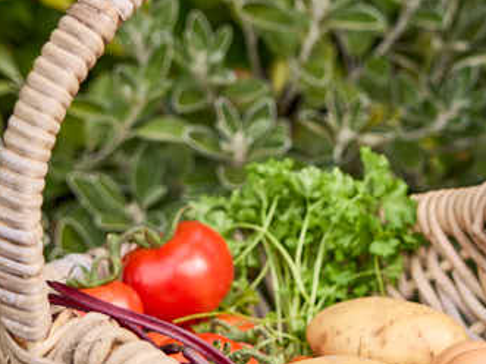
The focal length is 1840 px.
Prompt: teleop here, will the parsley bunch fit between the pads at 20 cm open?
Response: Yep

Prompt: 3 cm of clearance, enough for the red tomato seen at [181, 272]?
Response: Nope

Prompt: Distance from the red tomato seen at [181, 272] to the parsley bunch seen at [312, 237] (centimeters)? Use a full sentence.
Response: Measured point to point, the parsley bunch seen at [312, 237] and the red tomato seen at [181, 272] are 12.8 cm apart.

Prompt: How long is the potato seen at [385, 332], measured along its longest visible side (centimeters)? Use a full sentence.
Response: Based on the photo, the length of the potato seen at [385, 332] is estimated at 9.4 cm.

